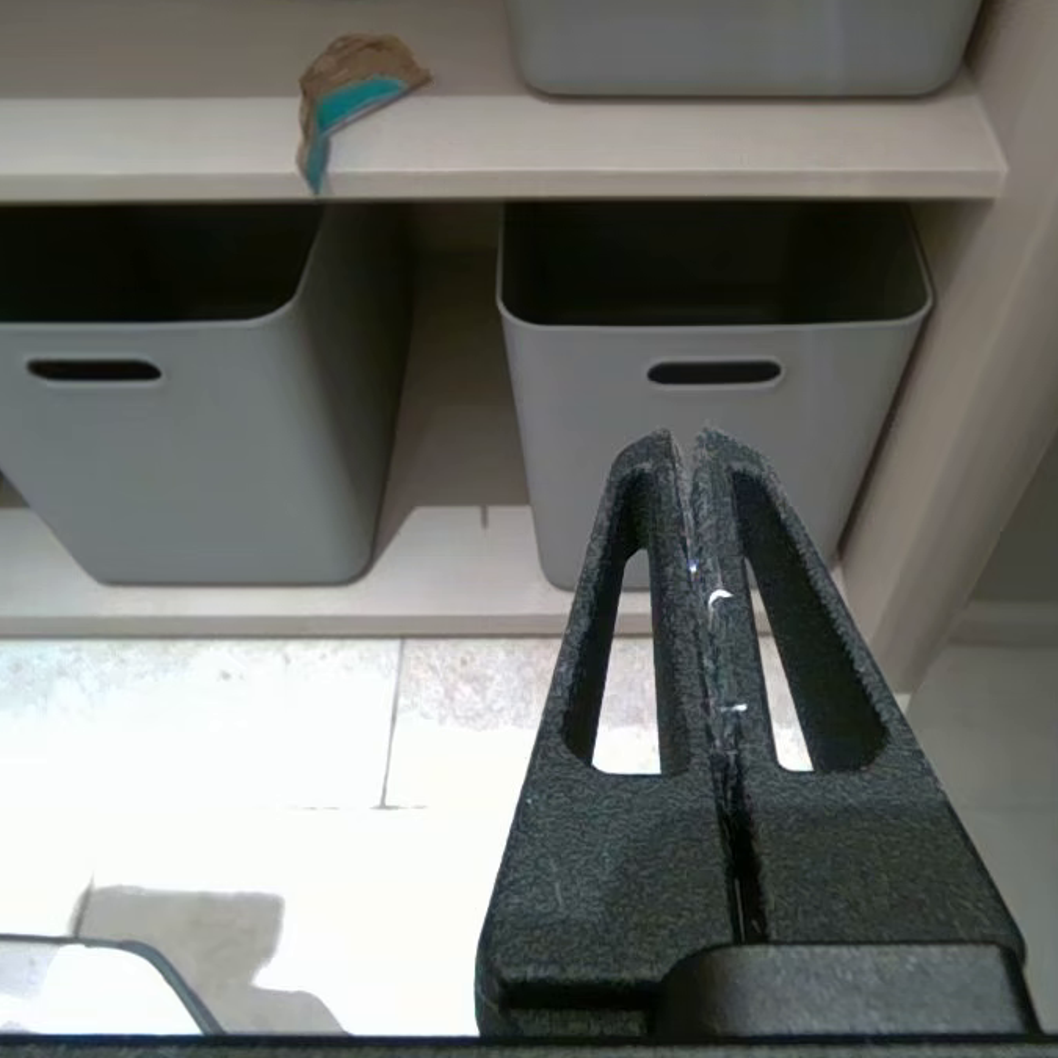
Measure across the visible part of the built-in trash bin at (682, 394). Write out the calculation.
Real size ≈ 23.3 cm
Edge pixels: (514, 394), (892, 394)
Size in the image = 892 − 514 = 378 px
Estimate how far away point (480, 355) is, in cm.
99.7
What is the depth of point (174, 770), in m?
0.770
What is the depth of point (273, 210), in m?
0.850
